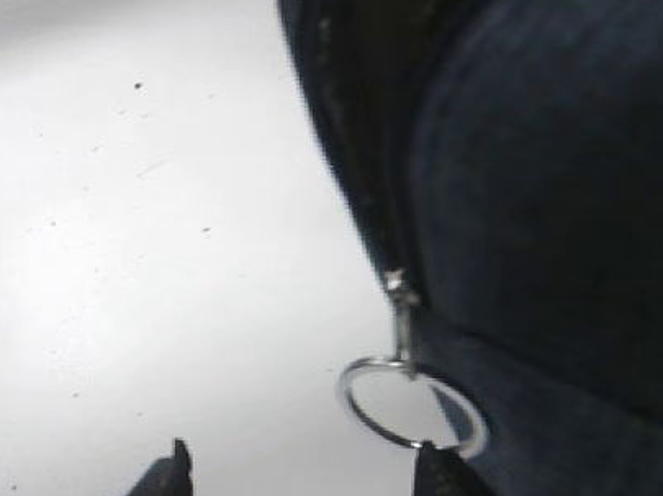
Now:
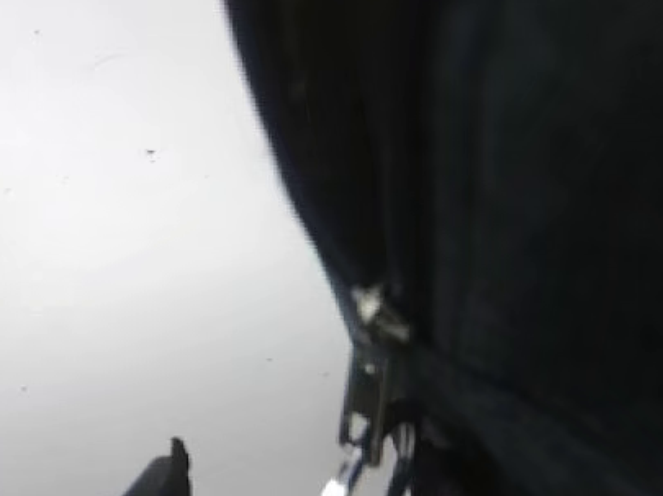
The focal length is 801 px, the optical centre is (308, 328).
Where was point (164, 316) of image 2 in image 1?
[238, 349]
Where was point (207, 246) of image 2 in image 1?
[263, 293]
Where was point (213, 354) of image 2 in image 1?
[282, 372]
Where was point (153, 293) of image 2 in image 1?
[226, 333]
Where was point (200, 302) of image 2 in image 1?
[265, 335]
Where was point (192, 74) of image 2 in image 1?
[229, 166]
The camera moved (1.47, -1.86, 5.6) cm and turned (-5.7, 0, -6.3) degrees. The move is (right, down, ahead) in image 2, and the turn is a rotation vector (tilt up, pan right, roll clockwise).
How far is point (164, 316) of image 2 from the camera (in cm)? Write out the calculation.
Match in image 1: (238, 349)
Lens distortion: small
With the camera's turn undone = (238, 349) rotated by (5.7, 0, 6.3) degrees = (240, 262)
Parallax in x = 240 - 164 = 76 px
Pixels from centre = 240 - 308 = -68 px
Depth = (focal length * move right - pixels from centre * move ahead) / parallax = (801 * 1.47 - (-68) * 5.6) / 76 = (1177.47 - (-380.8)) / 76 = 1558.27 / 76 = 20.5 cm
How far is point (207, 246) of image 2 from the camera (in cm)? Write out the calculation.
Match in image 1: (263, 293)
Lens distortion: small
With the camera's turn undone = (263, 293) rotated by (5.7, 0, 6.3) degrees = (271, 208)
Parallax in x = 271 - 207 = 64 px
Pixels from centre = 271 - 308 = -37 px
Depth = (focal length * move right - pixels from centre * move ahead) / parallax = (801 * 1.47 - (-37) * 5.6) / 64 = (1177.47 - (-207.2)) / 64 = 1384.67 / 64 = 21.6 cm
